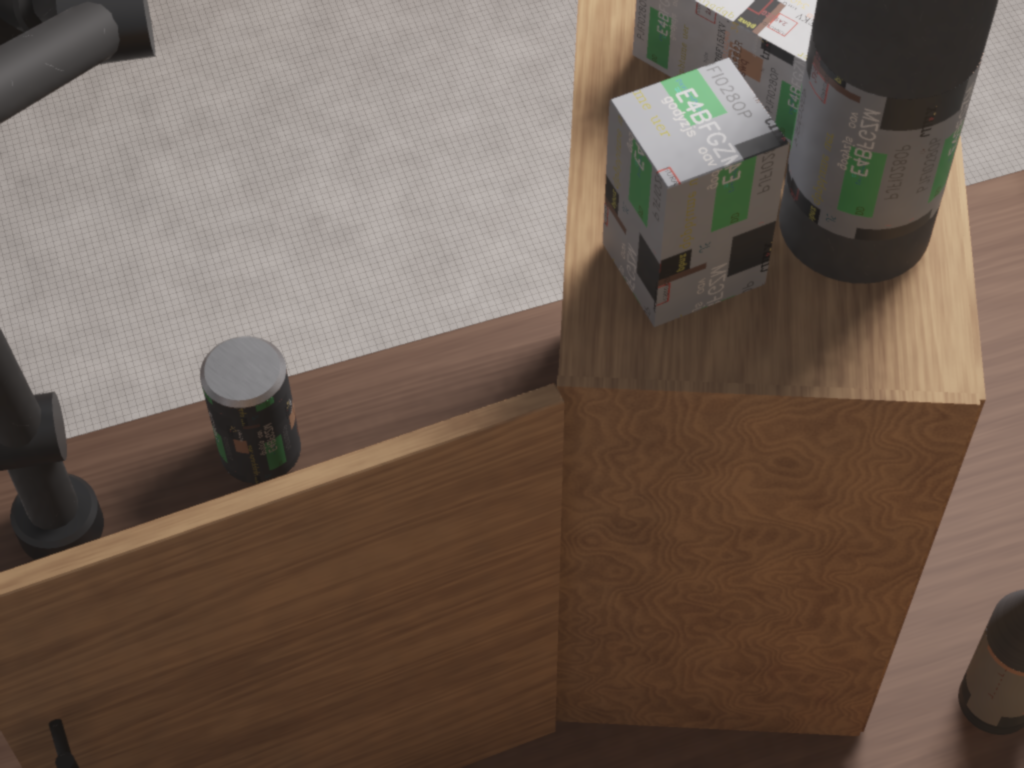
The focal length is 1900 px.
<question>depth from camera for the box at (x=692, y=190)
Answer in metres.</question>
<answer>Its depth is about 0.97 metres.</answer>
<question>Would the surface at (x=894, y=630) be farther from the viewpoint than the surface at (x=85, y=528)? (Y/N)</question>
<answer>N</answer>
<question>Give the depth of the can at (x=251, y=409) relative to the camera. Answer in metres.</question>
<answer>The can at (x=251, y=409) sits about 1.44 metres away.</answer>
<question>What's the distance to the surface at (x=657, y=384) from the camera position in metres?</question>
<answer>Looks like 1.04 metres.</answer>
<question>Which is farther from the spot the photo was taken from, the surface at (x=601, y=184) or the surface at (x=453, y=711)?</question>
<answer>The surface at (x=453, y=711), I'd say.</answer>
